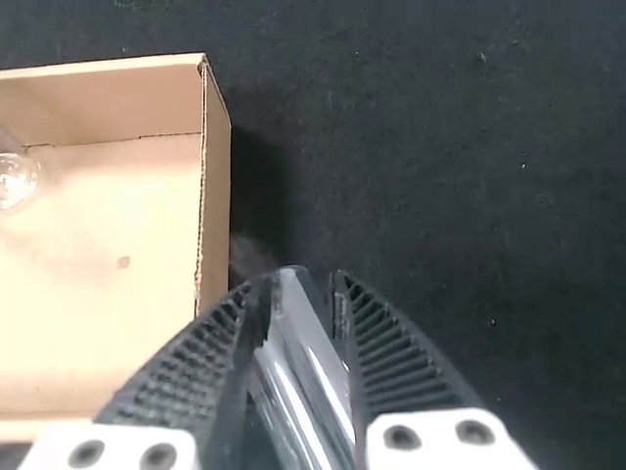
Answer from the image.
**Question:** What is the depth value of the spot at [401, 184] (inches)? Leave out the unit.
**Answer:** 8.4

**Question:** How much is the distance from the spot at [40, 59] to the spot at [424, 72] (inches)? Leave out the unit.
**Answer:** 8.8

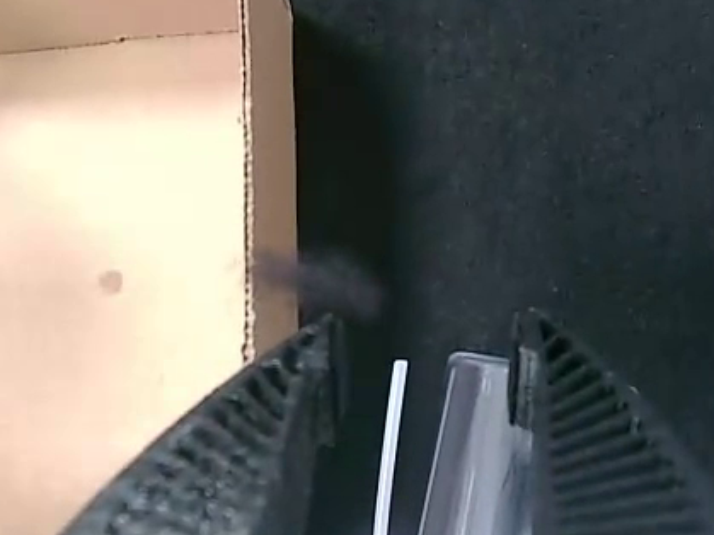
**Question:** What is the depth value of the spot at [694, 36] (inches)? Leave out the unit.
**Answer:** 7.5

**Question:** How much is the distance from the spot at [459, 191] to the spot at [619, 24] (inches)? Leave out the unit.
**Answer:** 2.4

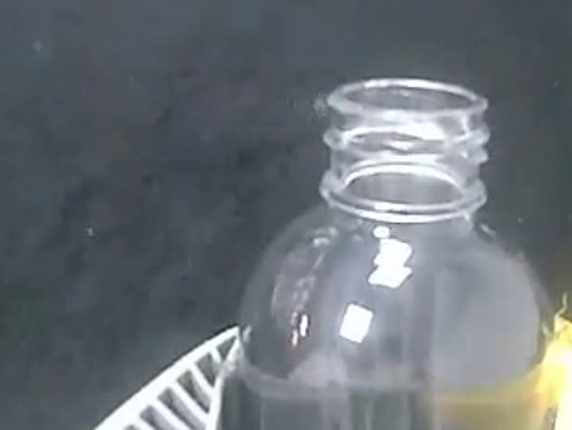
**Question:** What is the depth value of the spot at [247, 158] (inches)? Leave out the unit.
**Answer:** 11.5

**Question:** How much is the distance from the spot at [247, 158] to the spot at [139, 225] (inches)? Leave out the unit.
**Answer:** 1.7

